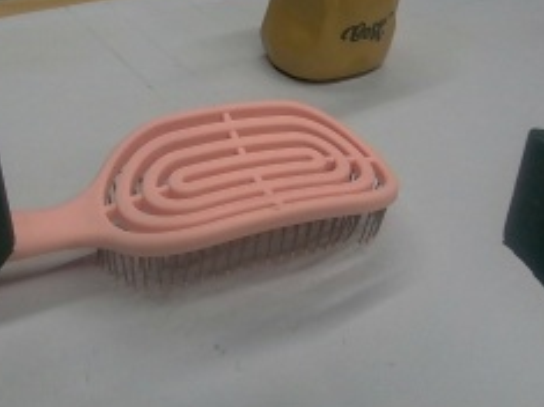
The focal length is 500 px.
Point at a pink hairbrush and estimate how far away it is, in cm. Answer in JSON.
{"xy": [239, 183], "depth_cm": 18.5}
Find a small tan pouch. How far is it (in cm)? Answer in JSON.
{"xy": [329, 17], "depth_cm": 28.5}
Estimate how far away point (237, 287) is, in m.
0.19
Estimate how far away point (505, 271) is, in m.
0.20
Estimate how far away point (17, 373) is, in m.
0.16
